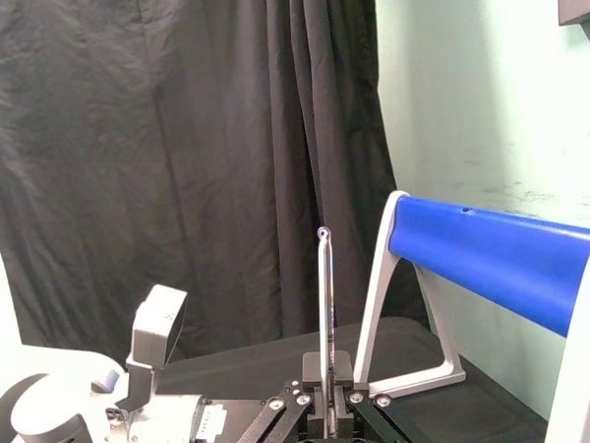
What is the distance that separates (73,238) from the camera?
1.29 metres

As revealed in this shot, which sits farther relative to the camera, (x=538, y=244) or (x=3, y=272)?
(x=3, y=272)

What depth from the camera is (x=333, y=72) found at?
869 mm

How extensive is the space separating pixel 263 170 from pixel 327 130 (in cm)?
28.5

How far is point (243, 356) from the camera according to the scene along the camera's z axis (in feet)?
2.22

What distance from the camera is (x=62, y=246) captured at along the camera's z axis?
1.30m

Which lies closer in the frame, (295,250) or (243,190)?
(295,250)

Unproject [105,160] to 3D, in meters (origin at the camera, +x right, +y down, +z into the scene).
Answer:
(-0.596, -0.191, 1.227)

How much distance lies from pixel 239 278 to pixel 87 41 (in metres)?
0.85

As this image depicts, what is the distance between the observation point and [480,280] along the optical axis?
0.32m

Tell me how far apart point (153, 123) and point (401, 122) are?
2.513ft

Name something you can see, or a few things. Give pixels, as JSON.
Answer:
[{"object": "thermometer", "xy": [324, 306]}]

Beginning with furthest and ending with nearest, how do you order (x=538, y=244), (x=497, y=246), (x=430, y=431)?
(x=430, y=431) → (x=497, y=246) → (x=538, y=244)

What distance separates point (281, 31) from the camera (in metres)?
0.96

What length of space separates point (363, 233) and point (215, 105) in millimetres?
581

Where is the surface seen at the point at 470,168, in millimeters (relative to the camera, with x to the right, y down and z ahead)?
(423, -127, 922)

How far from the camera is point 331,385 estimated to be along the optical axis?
14.7 centimetres

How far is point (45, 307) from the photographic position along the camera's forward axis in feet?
4.43
